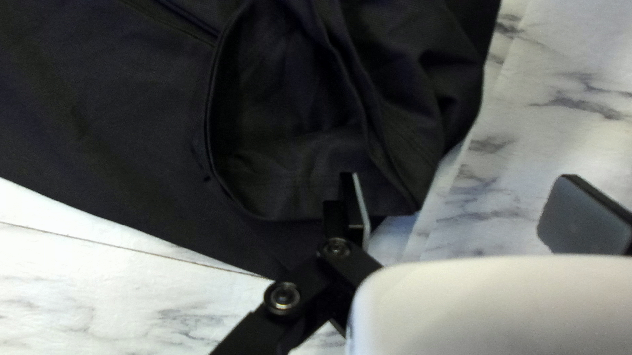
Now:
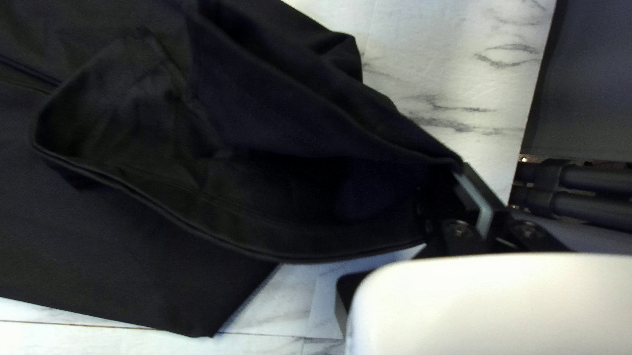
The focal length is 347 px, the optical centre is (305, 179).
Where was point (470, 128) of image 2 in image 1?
[621, 116]
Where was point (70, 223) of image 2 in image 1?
[203, 171]
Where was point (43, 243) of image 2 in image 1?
[178, 187]
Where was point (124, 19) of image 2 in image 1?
out of view
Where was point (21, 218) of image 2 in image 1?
[160, 161]
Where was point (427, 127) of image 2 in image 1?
[571, 110]
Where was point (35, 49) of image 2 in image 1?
out of view
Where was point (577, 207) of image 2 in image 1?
out of view
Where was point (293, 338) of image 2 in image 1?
hidden
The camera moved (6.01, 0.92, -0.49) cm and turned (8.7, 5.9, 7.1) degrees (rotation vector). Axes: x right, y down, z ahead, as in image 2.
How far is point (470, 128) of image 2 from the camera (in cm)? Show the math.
Same point in image 1: (621, 116)
Lens distortion: small
Corrected for the turn = (621, 116) rotated by (-8.7, -5.9, -7.1) degrees = (549, 140)
Shift in x = 549 - 470 = 79 px
Pixels from centre = 549 - 305 = 244 px
Depth = (focal length * move right - pixels from centre * move ahead) / shift = (347 * 6.01 - 244 * (-0.49)) / 79 = (2085.47 - (-119.56)) / 79 = 2205.03 / 79 = 27.9 cm
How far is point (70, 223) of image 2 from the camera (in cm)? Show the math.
Same point in image 1: (203, 171)
Lens distortion: small
Corrected for the turn = (203, 171) rotated by (-8.7, -5.9, -7.1) degrees = (165, 240)
Shift in x = 165 - 70 = 95 px
Pixels from centre = 165 - 305 = -140 px
Depth = (focal length * move right - pixels from centre * move ahead) / shift = (347 * 6.01 - (-140) * (-0.49)) / 95 = (2085.47 - 68.6) / 95 = 2016.87 / 95 = 21.2 cm
